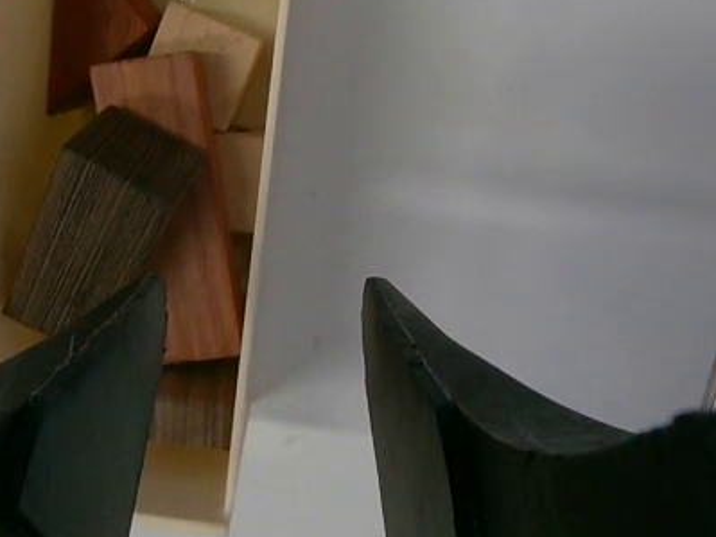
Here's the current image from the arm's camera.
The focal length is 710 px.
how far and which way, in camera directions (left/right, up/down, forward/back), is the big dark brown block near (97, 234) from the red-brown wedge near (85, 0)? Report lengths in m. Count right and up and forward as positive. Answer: +0.011, -0.067, -0.027
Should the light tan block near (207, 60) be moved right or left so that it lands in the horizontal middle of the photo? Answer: right
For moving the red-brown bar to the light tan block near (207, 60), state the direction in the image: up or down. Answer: up
